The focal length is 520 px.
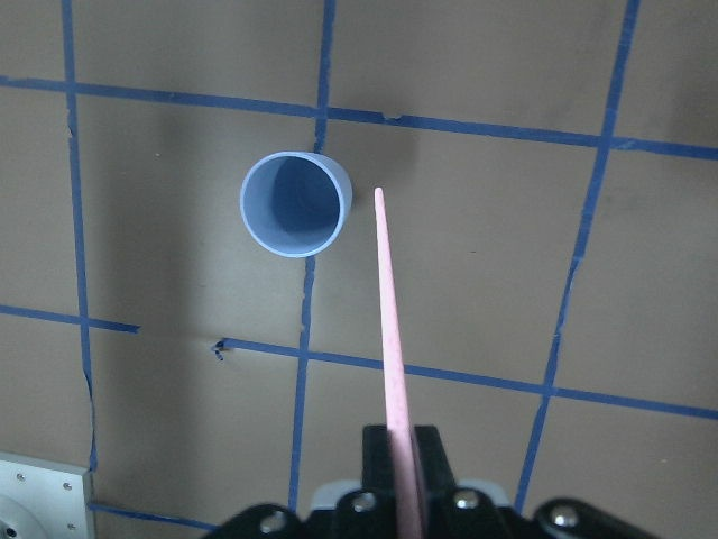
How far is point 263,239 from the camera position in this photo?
1.305 feet

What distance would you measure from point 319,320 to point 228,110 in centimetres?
21.6

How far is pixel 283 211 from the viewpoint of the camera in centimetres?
45.4

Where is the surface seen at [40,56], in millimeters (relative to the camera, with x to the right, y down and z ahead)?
(-298, -198, 482)

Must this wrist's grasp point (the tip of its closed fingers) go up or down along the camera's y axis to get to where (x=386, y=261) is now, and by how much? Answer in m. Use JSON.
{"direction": "up", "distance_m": 0.061}

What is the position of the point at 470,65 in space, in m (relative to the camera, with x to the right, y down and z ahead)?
(0.092, -0.171, 0.438)

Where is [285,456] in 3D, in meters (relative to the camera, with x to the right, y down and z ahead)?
(-0.083, 0.205, 0.574)

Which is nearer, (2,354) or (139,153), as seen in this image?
(139,153)

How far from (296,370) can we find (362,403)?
77 millimetres

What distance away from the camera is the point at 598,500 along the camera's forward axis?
540mm

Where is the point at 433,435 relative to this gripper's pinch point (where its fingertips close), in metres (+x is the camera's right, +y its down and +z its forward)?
(0.009, -0.010, -0.011)

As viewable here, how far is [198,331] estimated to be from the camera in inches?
21.43

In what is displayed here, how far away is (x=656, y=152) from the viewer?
0.439m

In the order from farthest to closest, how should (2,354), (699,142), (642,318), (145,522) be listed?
1. (145,522)
2. (2,354)
3. (642,318)
4. (699,142)

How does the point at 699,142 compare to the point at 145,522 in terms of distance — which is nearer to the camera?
the point at 699,142

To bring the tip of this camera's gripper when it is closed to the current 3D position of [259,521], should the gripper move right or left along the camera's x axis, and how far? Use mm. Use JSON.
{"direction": "left", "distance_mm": 32}

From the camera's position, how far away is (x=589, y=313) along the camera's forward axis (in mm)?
485

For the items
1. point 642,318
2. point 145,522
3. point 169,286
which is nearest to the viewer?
point 642,318

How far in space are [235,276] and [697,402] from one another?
464mm

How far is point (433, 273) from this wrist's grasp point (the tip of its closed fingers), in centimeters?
34.2

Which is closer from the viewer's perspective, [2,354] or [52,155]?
[52,155]

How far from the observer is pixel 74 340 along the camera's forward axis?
1.859ft

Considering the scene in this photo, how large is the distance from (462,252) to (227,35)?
0.285 m

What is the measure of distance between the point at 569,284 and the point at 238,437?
0.380 m

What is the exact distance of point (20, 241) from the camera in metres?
0.541

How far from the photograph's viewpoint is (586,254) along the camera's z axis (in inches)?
18.52

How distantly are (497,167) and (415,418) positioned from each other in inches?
10.39
